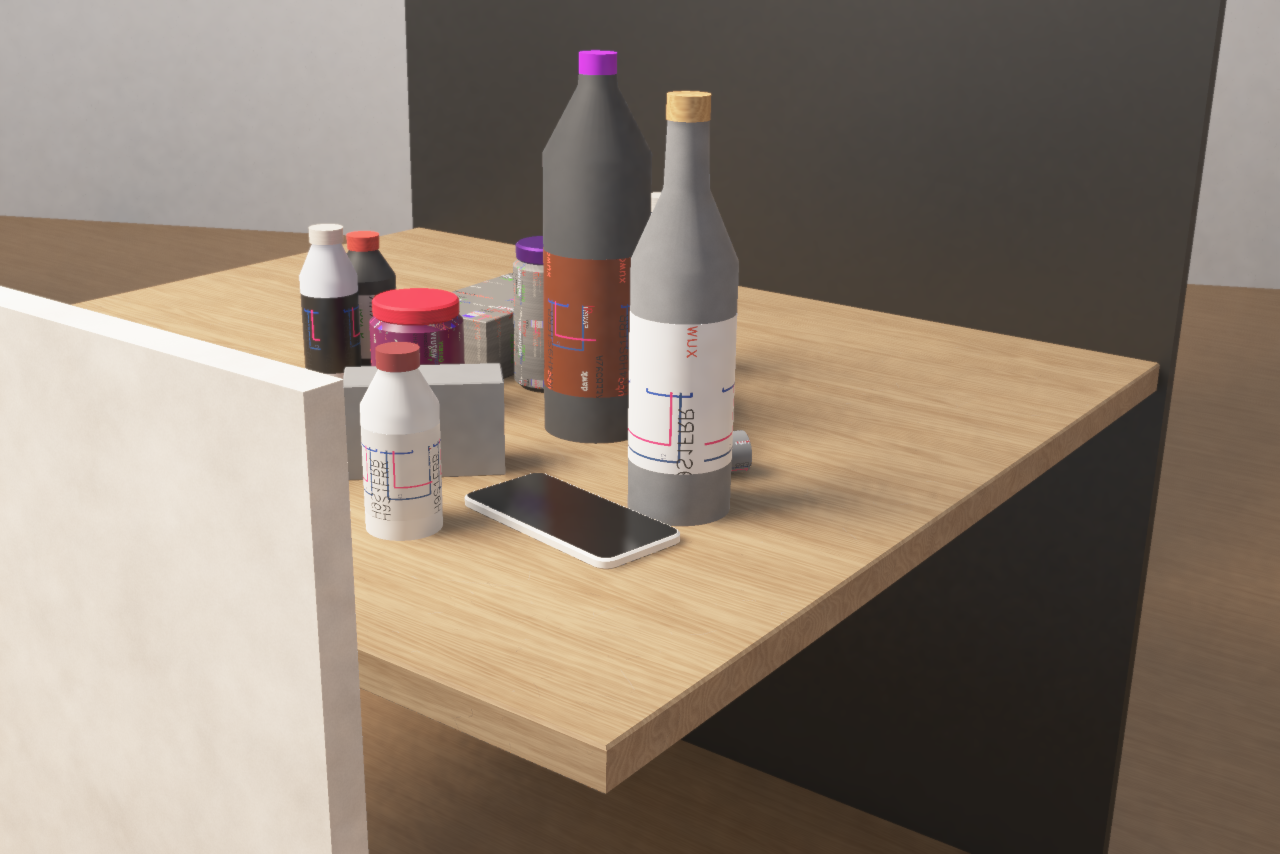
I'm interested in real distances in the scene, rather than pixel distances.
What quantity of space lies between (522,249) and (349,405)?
0.877 feet

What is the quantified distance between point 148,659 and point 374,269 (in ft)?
2.515

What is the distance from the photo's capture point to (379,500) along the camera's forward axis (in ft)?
3.397

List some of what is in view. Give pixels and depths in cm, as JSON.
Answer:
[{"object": "bottle", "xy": [401, 448], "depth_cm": 102.0}]

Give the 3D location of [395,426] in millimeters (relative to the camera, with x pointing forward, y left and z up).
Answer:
(1014, 166, 0)

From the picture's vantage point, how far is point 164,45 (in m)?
4.876

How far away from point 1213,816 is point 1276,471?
52.68 inches

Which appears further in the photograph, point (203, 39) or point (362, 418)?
point (203, 39)

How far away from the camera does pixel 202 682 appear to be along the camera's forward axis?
0.640m

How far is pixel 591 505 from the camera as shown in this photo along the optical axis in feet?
3.566

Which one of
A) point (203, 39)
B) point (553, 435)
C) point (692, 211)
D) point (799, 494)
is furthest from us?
point (203, 39)

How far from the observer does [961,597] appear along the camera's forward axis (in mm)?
1684

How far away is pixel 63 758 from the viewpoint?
0.731m

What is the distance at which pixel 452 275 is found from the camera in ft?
5.849

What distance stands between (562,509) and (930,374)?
1.639 ft

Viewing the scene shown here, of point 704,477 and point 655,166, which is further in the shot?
point 655,166

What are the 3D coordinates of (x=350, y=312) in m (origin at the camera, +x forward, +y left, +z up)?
(1.348, 0.261, 0.103)

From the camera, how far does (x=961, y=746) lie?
5.696ft
